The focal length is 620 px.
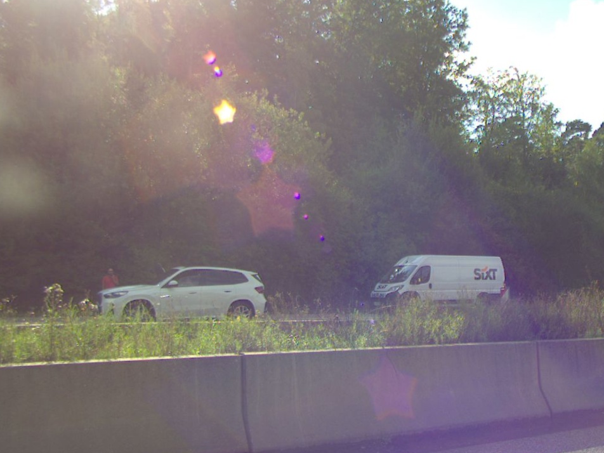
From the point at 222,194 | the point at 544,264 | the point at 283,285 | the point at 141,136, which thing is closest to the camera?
the point at 283,285

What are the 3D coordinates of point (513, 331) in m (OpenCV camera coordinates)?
(2.51, 1.19, 7.16)

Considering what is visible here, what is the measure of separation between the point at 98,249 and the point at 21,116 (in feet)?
19.4

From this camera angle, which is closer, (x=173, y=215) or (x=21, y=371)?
(x=21, y=371)

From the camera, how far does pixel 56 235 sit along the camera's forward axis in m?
24.3

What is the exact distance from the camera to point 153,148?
25.3m

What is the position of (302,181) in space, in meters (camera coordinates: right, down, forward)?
(0.08, -1.91, 28.19)

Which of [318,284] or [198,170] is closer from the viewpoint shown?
[198,170]

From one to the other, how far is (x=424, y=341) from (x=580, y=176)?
2724 inches

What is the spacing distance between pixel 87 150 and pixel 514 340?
21.7m

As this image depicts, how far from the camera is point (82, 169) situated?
2587 cm

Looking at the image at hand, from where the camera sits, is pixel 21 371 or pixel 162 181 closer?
pixel 21 371

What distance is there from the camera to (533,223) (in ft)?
123

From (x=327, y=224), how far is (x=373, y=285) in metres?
5.50

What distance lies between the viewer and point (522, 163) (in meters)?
67.4

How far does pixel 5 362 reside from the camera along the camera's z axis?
179 inches

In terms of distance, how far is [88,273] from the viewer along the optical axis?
25404 mm

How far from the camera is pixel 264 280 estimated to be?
17496 millimetres

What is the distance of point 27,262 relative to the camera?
966 inches

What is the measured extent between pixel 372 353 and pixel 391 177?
2828cm

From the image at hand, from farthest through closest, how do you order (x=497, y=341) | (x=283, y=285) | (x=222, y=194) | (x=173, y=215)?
(x=173, y=215)
(x=222, y=194)
(x=283, y=285)
(x=497, y=341)

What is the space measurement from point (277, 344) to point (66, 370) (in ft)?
6.13

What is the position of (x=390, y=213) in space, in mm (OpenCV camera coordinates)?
(4664, -650, 32656)
